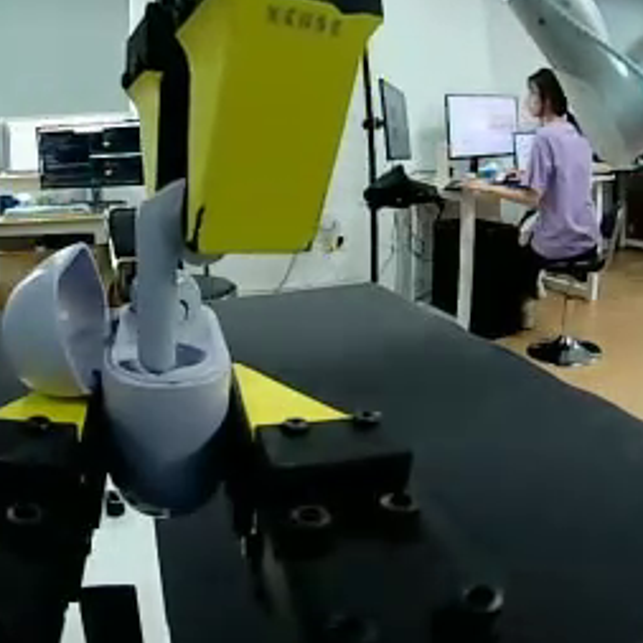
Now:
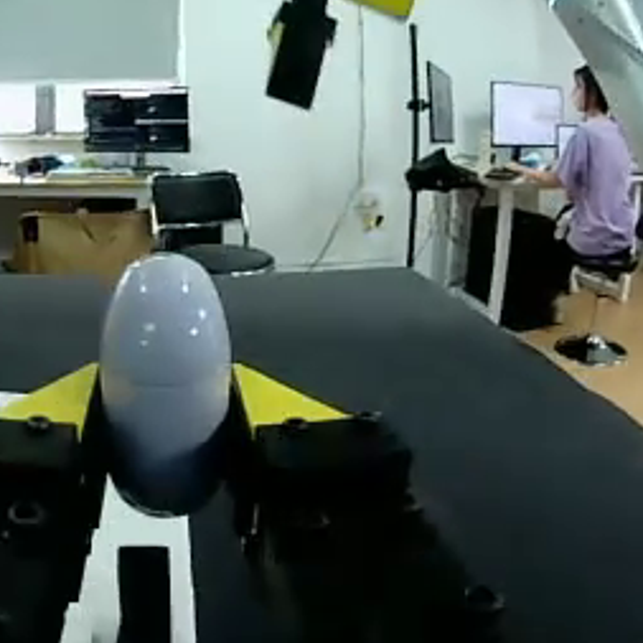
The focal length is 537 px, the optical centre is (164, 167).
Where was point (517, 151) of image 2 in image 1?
[475, 162]
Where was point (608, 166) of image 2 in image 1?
[569, 167]
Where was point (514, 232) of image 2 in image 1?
[478, 242]
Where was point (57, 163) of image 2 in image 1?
[13, 202]
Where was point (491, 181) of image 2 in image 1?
[451, 194]
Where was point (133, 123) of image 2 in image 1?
[88, 158]
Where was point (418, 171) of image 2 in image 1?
[376, 189]
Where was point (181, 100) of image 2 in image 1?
[134, 133]
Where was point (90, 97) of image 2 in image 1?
[43, 134]
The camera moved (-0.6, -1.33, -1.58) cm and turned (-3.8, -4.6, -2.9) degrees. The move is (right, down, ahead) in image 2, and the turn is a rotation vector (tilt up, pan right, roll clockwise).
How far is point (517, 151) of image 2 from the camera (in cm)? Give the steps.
Match in image 1: (475, 162)
Lens distortion: too large to triangulate
Depth: about 240.9 cm
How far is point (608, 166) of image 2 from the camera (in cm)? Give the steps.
Match in image 1: (569, 167)
Lens distortion: too large to triangulate
Depth: about 153.9 cm
